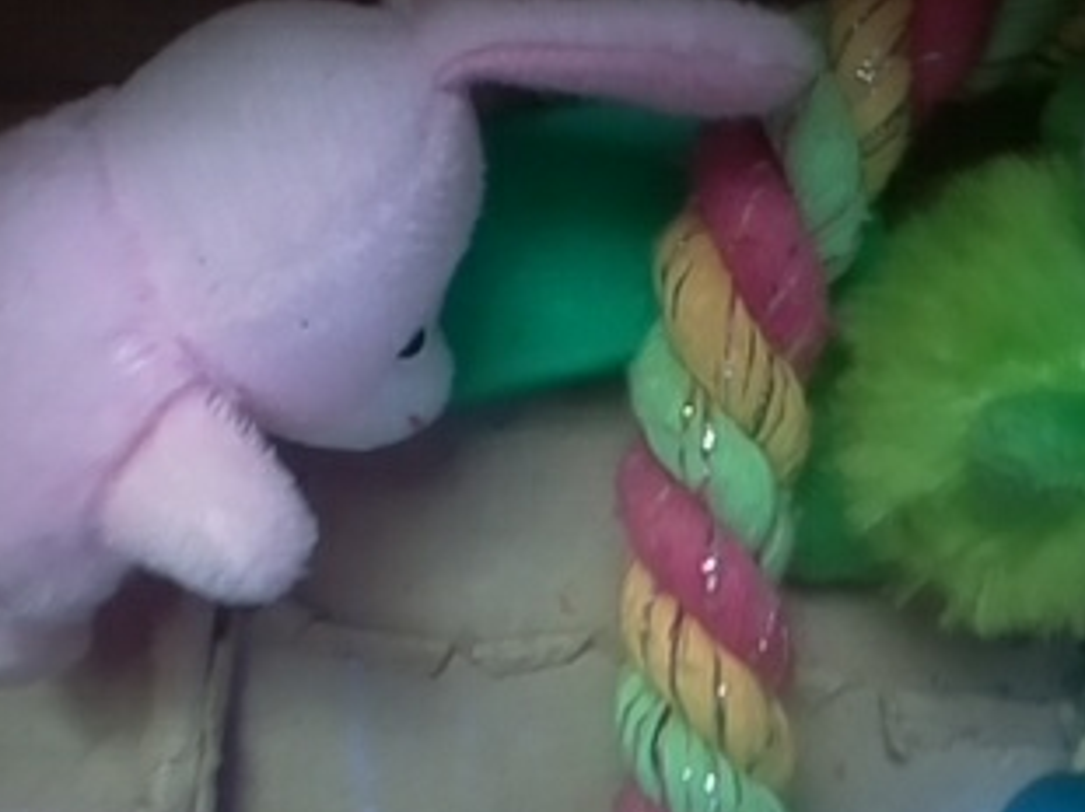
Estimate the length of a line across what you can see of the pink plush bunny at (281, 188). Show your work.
Real span ≈ 4.2 cm
Opposite edges: (195, 31), (413, 429)
Span in the image = sqrt((413 - 195)^2 + (429 - 31)^2) = 454 px
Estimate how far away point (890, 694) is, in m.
0.134
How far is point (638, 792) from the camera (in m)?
0.113
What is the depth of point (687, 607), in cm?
11.0
